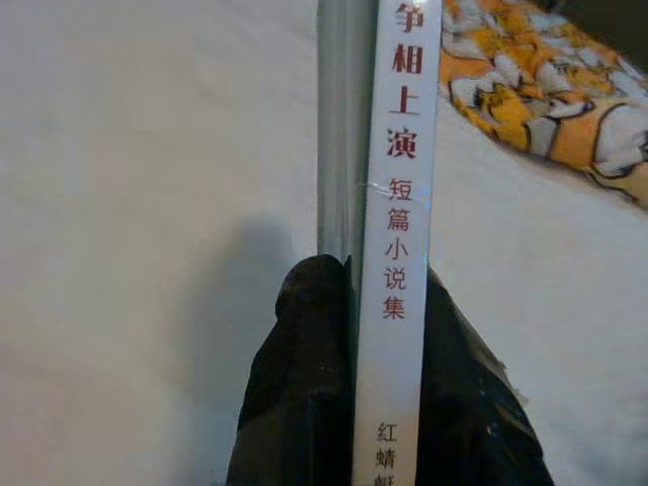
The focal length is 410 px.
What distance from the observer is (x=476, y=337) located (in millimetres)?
71

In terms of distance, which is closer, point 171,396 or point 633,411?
point 171,396

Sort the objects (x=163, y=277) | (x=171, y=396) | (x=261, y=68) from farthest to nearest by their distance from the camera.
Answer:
(x=261, y=68), (x=163, y=277), (x=171, y=396)

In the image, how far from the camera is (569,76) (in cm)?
79.2

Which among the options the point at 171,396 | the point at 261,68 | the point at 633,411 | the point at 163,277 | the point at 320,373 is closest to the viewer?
the point at 320,373

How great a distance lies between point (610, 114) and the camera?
55.1 cm

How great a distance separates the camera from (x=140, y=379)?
0.735 ft

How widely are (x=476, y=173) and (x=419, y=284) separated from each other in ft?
1.553

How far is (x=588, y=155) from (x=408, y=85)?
23.95 inches

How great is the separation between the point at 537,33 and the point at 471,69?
1.517 feet

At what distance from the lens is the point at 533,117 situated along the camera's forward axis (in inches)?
22.36

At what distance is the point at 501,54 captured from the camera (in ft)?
2.490

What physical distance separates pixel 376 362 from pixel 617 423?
1.296 feet

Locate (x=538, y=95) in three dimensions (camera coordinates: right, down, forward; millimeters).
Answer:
(338, -238, 661)

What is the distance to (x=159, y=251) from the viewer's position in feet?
0.934

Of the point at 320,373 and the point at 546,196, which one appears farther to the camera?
the point at 546,196

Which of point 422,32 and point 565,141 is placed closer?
point 422,32

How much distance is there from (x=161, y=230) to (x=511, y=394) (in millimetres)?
280

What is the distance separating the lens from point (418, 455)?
60mm

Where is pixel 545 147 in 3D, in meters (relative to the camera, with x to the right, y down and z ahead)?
(0.299, -0.132, 0.567)

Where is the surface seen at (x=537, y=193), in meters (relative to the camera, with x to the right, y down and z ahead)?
(0.260, -0.062, 0.513)

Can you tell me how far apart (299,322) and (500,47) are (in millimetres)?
885

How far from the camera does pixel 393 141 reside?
2.48 inches
